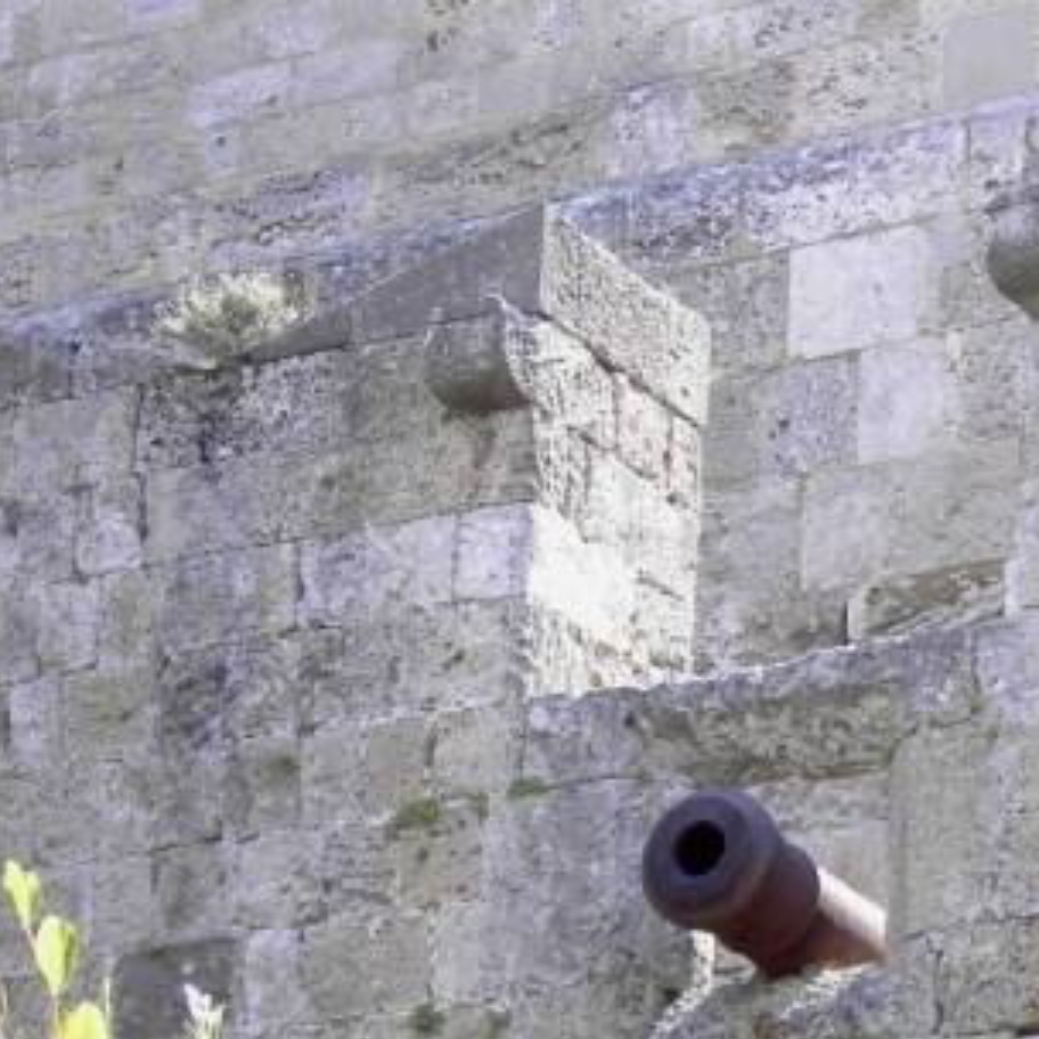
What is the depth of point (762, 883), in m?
15.766
